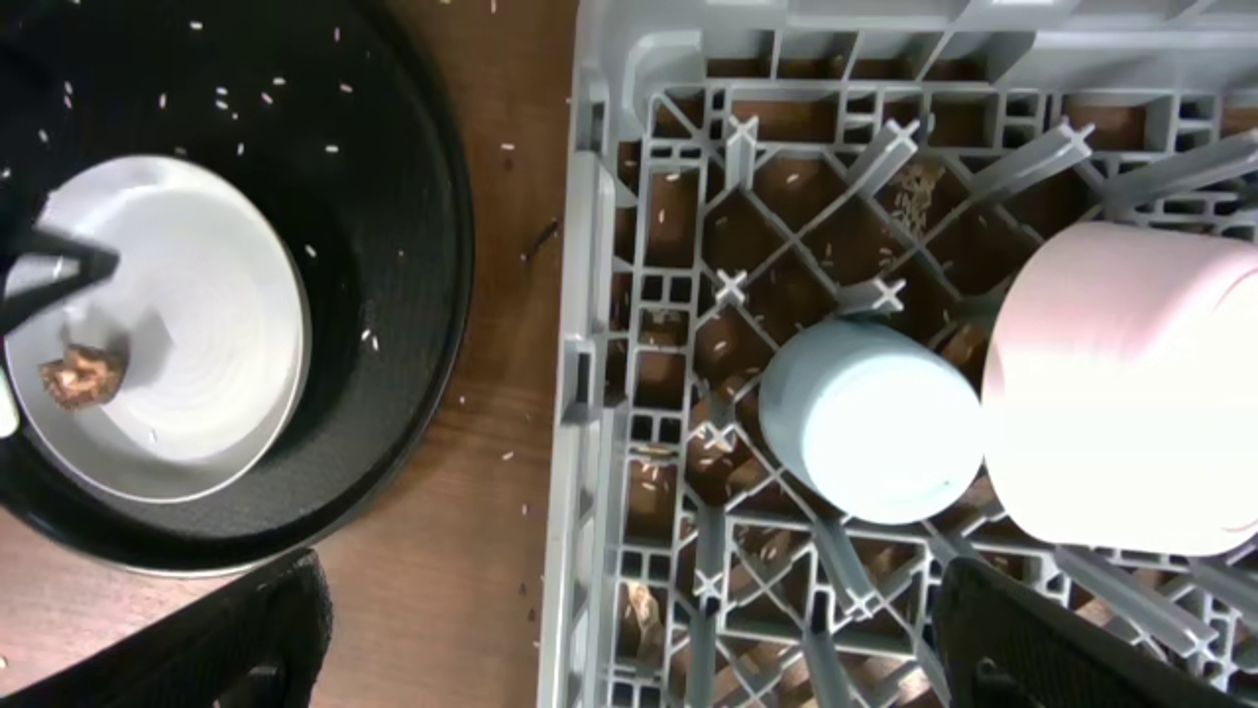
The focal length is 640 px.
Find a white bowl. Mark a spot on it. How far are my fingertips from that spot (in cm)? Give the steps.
Where the fingertips would meet: pixel (621, 586), depth ≈ 9.5 cm
White bowl: pixel (217, 335), depth ≈ 35.9 cm
Forward = object depth − fingertip depth = 35.9 − 9.5 = 26.4 cm
Right of the fingertips ≈ -23.0 cm
Down from the fingertips ≈ -4.4 cm
Distance = √(forward² + right² + down²) = √(26.4² + (-23.0)² + (-4.4)²) = 35.3 cm
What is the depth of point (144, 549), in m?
0.367
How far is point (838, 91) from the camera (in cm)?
28.8
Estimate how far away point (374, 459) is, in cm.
34.7
